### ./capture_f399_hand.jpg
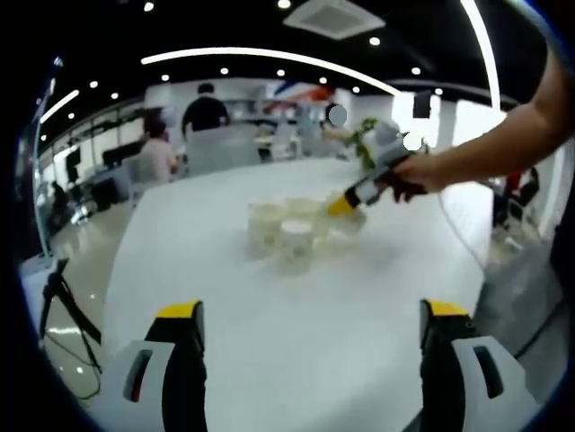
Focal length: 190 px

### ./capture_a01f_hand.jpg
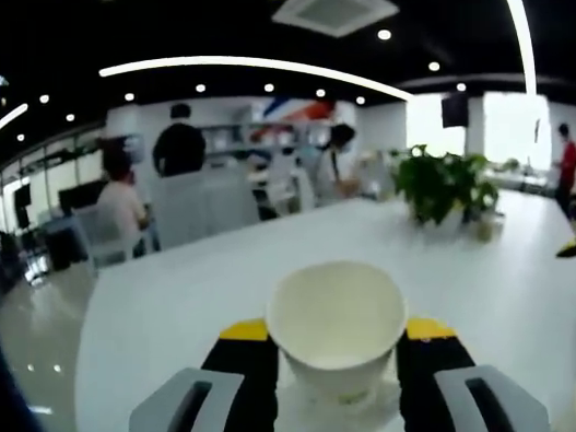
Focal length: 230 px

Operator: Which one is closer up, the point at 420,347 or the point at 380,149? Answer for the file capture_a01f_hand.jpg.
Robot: The point at 420,347
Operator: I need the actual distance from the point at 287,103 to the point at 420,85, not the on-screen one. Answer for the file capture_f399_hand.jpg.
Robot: 413.4 cm
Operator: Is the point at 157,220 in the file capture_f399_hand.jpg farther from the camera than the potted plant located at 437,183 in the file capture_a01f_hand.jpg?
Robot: No
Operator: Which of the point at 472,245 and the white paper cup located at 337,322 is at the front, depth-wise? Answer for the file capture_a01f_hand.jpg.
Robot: The white paper cup located at 337,322
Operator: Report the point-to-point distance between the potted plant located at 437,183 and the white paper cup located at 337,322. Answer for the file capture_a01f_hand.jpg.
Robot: 62.0 cm
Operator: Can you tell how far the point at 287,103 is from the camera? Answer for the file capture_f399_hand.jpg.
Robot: 485.4 cm
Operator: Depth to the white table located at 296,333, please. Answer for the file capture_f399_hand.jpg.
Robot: 22.6 cm
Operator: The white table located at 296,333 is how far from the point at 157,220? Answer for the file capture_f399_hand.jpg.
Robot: 54.9 cm
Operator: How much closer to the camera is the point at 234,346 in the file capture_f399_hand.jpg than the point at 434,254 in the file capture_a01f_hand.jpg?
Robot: 34.5 cm
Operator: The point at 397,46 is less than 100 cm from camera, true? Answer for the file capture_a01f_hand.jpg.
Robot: No
